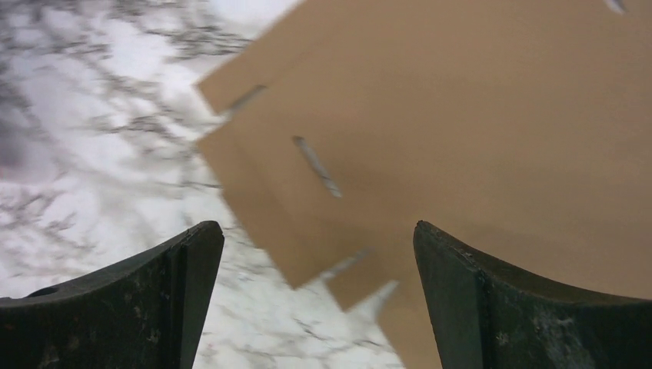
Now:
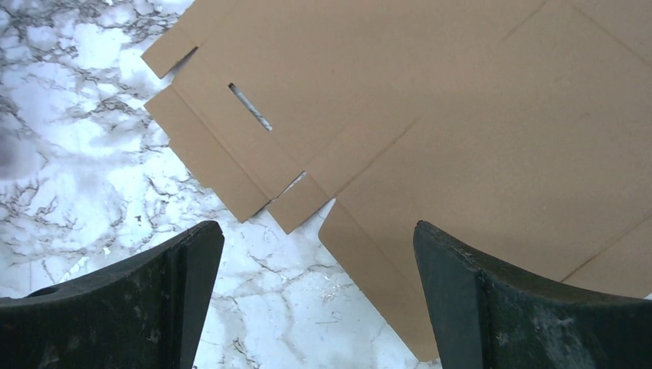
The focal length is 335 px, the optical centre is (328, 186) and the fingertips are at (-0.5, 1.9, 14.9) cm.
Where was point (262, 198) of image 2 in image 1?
[318, 266]
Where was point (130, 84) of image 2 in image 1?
[173, 107]
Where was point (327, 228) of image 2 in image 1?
[386, 312]
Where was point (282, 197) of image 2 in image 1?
[340, 269]
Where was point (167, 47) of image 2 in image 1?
[228, 79]
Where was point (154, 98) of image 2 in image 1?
[207, 134]
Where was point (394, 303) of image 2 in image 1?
out of view
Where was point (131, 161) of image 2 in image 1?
[166, 193]
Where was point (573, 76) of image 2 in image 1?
out of view
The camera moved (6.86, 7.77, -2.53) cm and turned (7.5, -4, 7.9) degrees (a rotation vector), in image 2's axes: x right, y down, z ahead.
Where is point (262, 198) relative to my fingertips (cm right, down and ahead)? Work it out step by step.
Same point in image 1: (318, 266)
Lens distortion: small
With the camera's turn undone = (318, 266) rotated by (-7.5, 4, -7.9) degrees = (356, 313)
Shift in y = 313 - 198 = 115 px
Pixels from centre = 313 - 186 = 127 px
Depth = (focal length * move down - pixels from centre * move ahead) / shift = (335 * 7.77 - 127 * (-2.53)) / 115 = (2602.95 - (-321.31)) / 115 = 2924.26 / 115 = 25.4 cm
Right of the camera = (x - centre x) * depth / focal length = (262 - 328) * 25.4 / 335 = -5.0 cm
Down from the camera = (y - centre y) * depth / focal length = (198 - 186) * 25.4 / 335 = 0.9 cm
Offset = (right, down, depth) - fingertips = (-5.0, 0.9, 25.4) - (-0.5, 1.9, 14.9) = (-4.5, -1.0, 10.5) cm
Is that point where the fingertips would close? no
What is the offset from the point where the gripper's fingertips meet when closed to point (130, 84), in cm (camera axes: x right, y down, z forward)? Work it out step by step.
Same point in image 1: (173, 107)
Lens distortion: small
With the camera's turn undone = (173, 107) rotated by (-7.5, 4, -7.9) degrees = (197, 173)
Shift in y = 173 - 84 = 89 px
Pixels from centre = 173 - 186 = -13 px
Depth = (focal length * move down - pixels from centre * move ahead) / shift = (335 * 7.77 - (-13) * (-2.53)) / 89 = (2602.95 - 32.89) / 89 = 2570.06 / 89 = 28.9 cm
Right of the camera ~ -17.3 cm
Down from the camera ~ -8.9 cm
Offset = (right, down, depth) - fingertips = (-17.3, -8.9, 28.9) - (-0.5, 1.9, 14.9) = (-16.8, -10.8, 14.0) cm
Is that point where the fingertips would close? no
